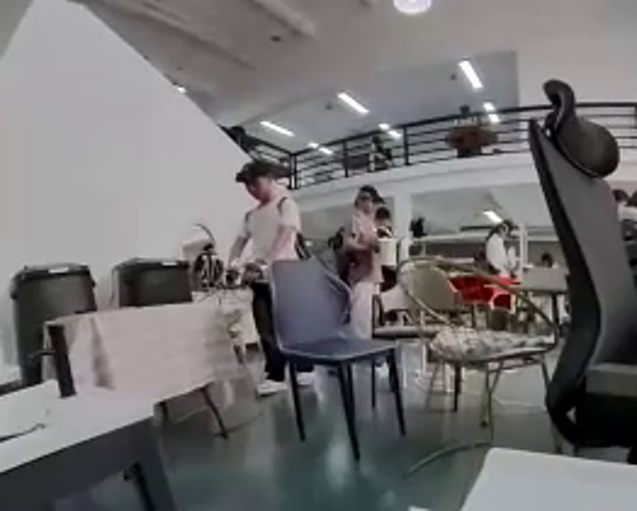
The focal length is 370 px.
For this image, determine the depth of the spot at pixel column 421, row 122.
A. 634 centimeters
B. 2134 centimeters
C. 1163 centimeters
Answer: A
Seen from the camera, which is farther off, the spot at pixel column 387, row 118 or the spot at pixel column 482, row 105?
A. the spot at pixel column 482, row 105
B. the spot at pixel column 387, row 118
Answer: B
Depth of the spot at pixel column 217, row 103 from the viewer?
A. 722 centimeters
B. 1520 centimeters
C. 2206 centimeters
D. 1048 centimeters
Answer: A
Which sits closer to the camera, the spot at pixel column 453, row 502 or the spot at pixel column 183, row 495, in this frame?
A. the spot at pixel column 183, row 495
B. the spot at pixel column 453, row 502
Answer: B
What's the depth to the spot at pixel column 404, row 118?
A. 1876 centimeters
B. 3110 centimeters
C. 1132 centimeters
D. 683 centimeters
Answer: D
